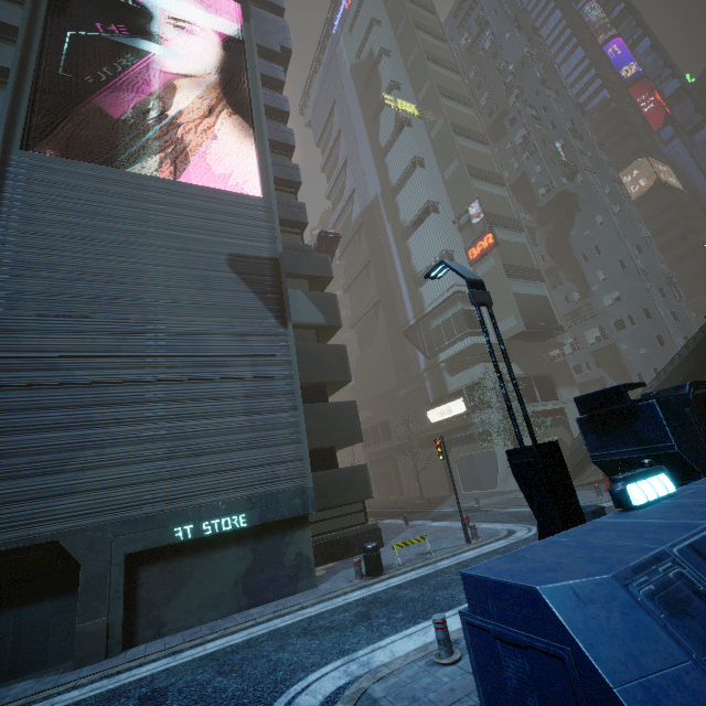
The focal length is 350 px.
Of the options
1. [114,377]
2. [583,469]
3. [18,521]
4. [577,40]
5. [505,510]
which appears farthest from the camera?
[577,40]

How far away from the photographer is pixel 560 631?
259cm

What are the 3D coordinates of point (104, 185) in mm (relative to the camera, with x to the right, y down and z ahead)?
(-8985, -6036, 12750)

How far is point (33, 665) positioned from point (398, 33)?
62.5 meters

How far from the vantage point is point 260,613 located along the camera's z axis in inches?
377

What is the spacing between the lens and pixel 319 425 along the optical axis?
16000 millimetres

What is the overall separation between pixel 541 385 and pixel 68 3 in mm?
43841

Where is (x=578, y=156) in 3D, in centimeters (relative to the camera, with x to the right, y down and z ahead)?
(2774, -2421, 4341)

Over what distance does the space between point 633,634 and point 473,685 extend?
12.5 feet

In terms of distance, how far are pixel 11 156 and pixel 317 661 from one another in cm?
1711

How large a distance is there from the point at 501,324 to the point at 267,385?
25178 millimetres

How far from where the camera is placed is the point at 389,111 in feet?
137

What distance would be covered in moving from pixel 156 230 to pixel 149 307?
321cm

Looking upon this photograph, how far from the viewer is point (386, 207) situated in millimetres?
42594

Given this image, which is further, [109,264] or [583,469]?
[583,469]

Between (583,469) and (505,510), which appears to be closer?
(505,510)

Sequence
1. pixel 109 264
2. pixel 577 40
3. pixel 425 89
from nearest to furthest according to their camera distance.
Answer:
pixel 109 264
pixel 425 89
pixel 577 40

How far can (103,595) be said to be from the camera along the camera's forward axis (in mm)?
8773

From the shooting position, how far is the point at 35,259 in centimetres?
1091

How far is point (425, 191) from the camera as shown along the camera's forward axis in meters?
36.1

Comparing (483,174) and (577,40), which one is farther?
(577,40)

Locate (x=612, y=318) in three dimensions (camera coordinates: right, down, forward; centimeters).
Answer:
(2882, -385, 3916)

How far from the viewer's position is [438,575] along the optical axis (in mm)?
10219
